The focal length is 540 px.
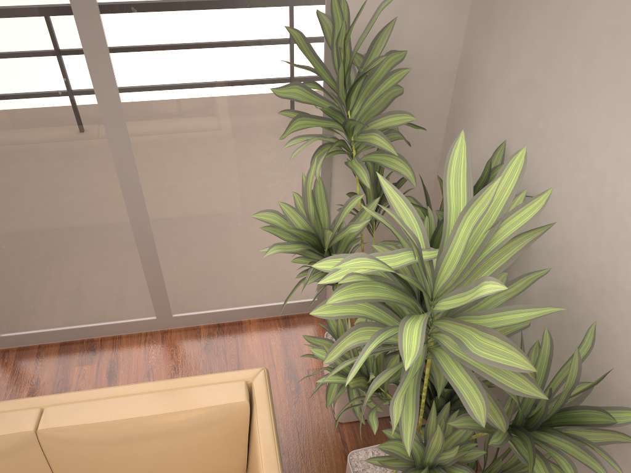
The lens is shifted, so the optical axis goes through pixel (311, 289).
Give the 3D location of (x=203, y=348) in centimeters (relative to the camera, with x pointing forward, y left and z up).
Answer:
(339, 68, -37)

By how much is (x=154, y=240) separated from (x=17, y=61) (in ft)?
3.49

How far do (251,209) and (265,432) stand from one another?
1.32 metres

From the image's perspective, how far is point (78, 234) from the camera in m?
2.88

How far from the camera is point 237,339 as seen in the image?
345cm

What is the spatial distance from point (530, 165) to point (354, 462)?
4.97 ft

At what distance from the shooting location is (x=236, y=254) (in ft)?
10.4

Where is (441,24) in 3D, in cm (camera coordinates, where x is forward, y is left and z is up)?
(244, -59, 119)

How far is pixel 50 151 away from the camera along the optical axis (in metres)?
2.53

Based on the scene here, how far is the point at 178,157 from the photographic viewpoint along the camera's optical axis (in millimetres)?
2669

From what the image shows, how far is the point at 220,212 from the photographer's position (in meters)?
2.94

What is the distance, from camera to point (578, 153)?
1.79 metres

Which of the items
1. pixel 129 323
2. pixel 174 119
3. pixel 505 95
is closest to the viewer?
pixel 505 95

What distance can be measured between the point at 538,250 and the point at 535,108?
0.53 meters

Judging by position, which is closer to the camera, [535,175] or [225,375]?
[535,175]

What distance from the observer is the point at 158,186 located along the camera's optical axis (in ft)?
9.05

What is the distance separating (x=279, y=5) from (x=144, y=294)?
1781mm

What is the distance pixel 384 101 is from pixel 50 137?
152 cm

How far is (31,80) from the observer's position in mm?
2301

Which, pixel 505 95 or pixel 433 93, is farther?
pixel 433 93

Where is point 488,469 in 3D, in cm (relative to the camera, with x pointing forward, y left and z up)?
(225, -73, -75)

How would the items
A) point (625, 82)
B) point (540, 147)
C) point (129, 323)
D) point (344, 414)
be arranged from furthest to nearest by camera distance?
point (129, 323) → point (344, 414) → point (540, 147) → point (625, 82)

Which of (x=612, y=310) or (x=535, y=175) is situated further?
(x=535, y=175)
